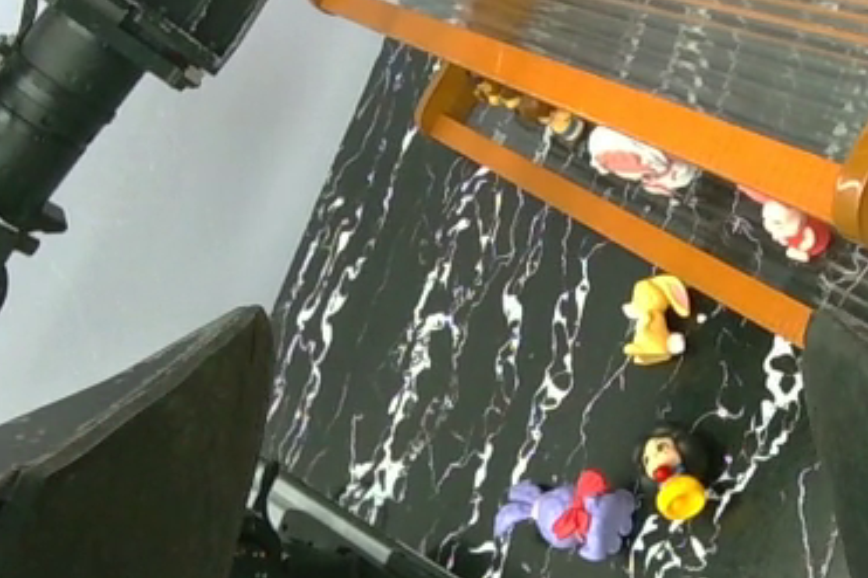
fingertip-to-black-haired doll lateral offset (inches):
3 to the right
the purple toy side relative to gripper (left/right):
right
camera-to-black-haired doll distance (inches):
19
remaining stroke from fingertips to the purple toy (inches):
4
